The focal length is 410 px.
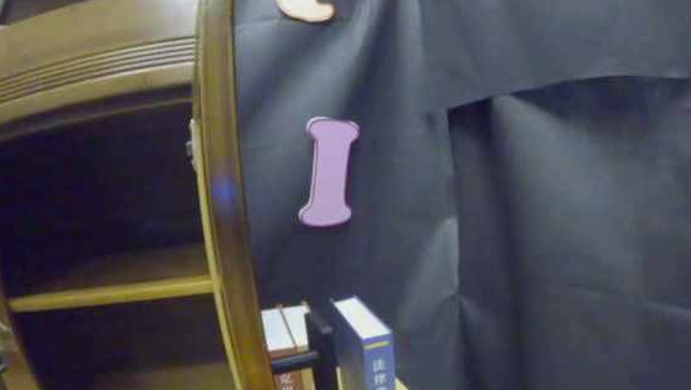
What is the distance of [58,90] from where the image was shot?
1.119 ft

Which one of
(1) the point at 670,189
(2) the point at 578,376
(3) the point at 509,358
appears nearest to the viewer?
(1) the point at 670,189

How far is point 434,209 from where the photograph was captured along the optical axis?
119.5 cm

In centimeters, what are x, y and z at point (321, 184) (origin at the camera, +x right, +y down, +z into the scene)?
(-6.5, -3.4, 111.6)

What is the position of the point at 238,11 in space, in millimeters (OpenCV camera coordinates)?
(-304, -614, 1027)

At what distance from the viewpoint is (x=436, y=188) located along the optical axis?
1197mm

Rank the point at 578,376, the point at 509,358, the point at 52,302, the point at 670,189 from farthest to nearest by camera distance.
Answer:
the point at 509,358 → the point at 578,376 → the point at 670,189 → the point at 52,302

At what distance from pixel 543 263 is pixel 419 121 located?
25.47 inches

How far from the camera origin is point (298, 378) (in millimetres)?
466

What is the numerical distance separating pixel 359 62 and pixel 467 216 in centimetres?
59.7

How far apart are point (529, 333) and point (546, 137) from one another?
47.4 cm

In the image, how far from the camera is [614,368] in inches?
21.31

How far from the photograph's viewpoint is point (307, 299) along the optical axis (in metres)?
1.12

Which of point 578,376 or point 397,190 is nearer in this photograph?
point 578,376

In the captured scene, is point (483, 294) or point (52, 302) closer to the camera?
point (52, 302)

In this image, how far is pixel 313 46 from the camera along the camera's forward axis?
110.6 centimetres

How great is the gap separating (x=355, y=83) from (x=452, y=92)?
28.6 cm

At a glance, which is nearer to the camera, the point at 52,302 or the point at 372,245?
the point at 52,302

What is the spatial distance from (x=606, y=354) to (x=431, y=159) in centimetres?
80.0

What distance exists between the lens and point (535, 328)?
0.74m

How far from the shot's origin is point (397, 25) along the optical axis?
119.6 centimetres

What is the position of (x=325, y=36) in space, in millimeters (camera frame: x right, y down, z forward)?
(-60, -542, 1119)

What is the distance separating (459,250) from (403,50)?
72.7cm
